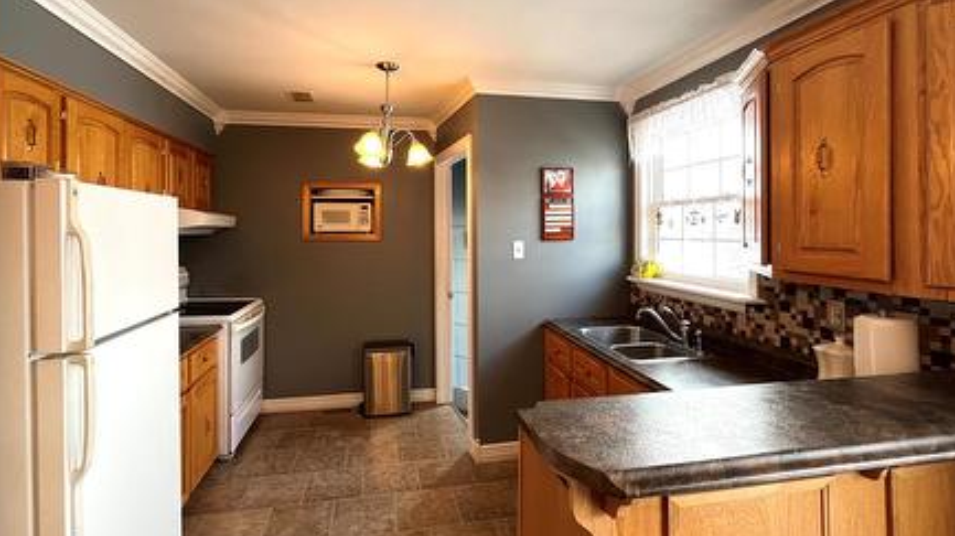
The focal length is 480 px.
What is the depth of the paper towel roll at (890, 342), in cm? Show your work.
Edge pixels: (852, 345), (919, 345)
Physical size ≈ 20.9 cm
Size in the image = 919 - 852 = 67 px
Distance = focal length * physical size / size in the image = 480 * 20.9 / 67 = 149.7 cm
